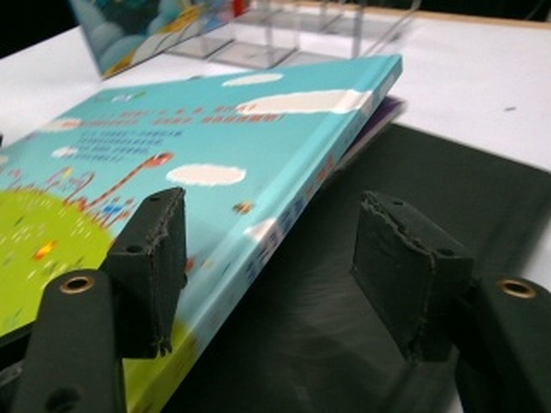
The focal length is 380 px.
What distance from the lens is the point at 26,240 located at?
15.4 cm

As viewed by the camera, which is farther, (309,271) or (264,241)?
(309,271)

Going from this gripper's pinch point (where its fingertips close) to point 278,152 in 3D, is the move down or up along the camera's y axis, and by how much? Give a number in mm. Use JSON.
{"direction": "up", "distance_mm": 28}

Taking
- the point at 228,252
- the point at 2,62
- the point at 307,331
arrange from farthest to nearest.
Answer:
the point at 2,62 → the point at 307,331 → the point at 228,252

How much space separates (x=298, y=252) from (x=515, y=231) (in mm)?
83

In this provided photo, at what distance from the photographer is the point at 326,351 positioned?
4.75 inches

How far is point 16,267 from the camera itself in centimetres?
13.8

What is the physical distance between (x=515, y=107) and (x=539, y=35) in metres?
0.13

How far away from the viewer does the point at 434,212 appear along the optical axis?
161mm

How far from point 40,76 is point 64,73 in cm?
2.8

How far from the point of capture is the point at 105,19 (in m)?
0.35

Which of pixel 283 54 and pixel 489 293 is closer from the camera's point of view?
pixel 489 293

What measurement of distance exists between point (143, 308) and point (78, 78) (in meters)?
0.40

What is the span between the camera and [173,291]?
79 mm

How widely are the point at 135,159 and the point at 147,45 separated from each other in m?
0.26

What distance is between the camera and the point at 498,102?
0.28m

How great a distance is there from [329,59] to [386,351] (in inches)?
11.70

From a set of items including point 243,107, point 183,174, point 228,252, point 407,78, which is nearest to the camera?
point 228,252

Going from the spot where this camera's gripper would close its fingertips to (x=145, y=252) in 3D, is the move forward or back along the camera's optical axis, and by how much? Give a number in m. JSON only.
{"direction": "back", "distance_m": 0.046}

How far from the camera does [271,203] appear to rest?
0.12 meters

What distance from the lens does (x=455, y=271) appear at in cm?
7.2

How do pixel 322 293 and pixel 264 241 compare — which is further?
pixel 322 293

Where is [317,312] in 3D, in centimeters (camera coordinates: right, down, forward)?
(1.4, 3.6, 13.1)

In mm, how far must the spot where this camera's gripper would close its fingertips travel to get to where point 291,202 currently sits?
13

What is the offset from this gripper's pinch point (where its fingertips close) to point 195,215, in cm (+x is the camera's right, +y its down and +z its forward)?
(-2.5, -0.3, 1.3)

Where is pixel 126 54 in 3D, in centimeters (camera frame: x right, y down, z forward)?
(-15.5, -15.9, 37.5)

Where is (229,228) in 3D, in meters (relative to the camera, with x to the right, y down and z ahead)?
(-0.014, 0.006, 0.111)
